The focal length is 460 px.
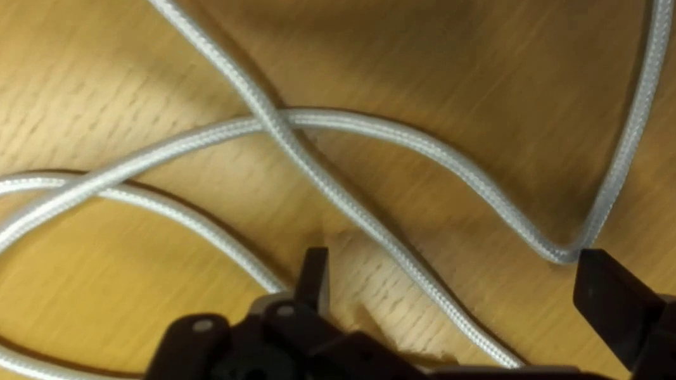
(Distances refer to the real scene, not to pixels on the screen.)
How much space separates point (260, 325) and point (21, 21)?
0.119 m

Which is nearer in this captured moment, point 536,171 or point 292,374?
point 292,374

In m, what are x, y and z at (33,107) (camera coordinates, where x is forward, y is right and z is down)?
(0.154, -0.096, -0.026)

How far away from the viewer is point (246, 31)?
15.0cm

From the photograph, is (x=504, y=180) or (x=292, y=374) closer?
(x=292, y=374)

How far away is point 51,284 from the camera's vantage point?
16.7cm

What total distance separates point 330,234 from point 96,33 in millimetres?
97

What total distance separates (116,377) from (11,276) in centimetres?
5.1

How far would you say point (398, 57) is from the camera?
152mm

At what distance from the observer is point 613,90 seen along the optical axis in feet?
0.509

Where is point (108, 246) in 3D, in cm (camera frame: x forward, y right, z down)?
(16.4, -7.8, 1.9)

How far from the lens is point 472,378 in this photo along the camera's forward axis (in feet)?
0.298

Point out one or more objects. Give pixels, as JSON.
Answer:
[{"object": "straight strand", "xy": [371, 224]}, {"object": "curved strand", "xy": [441, 149]}]

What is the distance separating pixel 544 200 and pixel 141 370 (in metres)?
0.160

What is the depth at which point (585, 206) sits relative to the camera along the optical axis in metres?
0.164

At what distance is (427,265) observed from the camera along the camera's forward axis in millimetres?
168

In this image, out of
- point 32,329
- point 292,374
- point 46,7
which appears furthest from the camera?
point 32,329

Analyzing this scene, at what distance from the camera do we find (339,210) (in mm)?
163
